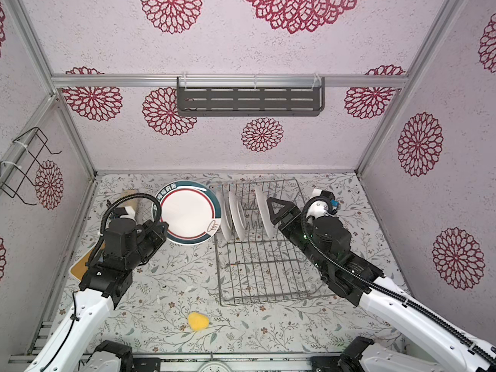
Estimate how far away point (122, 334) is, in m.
0.824
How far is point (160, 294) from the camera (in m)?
0.899
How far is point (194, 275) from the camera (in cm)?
93.3
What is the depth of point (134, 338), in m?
0.817
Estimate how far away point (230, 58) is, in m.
0.906
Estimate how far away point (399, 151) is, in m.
1.037
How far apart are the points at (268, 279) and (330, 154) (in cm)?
63.9
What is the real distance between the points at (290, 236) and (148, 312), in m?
0.503
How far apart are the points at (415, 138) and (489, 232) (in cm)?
38.3
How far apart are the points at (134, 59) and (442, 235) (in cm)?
108.7
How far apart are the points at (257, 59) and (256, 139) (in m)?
0.325
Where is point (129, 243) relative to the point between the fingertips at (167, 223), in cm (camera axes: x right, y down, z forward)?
-4.6, 2.4, -19.7
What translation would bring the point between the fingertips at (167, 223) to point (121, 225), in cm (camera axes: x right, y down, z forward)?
-6.5, -1.3, -19.5
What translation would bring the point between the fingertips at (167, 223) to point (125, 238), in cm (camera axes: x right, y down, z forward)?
-5.1, 1.2, -20.7
